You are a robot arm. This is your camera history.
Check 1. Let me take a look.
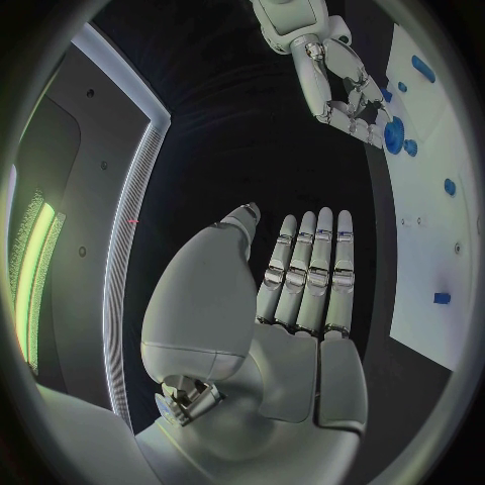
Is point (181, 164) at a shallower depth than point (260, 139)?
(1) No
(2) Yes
1

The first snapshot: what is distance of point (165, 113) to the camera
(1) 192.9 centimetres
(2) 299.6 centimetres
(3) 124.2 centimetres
3

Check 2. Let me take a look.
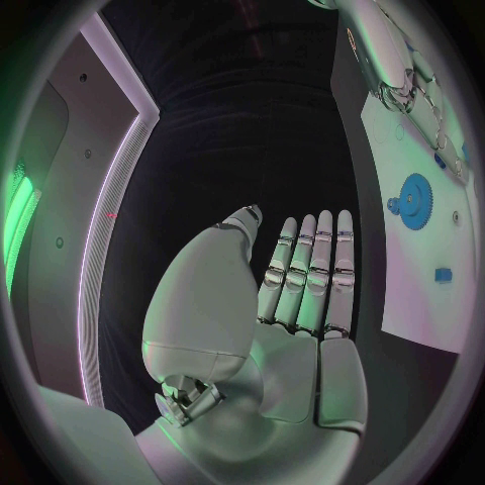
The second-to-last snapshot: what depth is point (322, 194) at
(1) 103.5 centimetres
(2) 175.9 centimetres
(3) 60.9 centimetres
3

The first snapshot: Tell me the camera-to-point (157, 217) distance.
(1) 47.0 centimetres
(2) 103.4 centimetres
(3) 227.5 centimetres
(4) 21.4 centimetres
2

